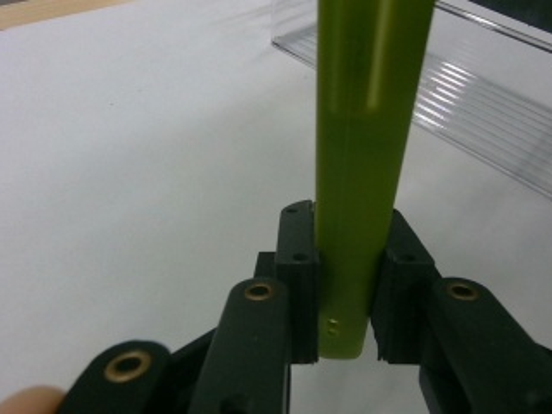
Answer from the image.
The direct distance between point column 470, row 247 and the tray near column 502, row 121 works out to 11.9 centimetres.
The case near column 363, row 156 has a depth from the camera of 6.4 centimetres.
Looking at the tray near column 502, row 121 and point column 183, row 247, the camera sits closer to point column 183, row 247.
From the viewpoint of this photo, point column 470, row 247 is 18.5 centimetres away.
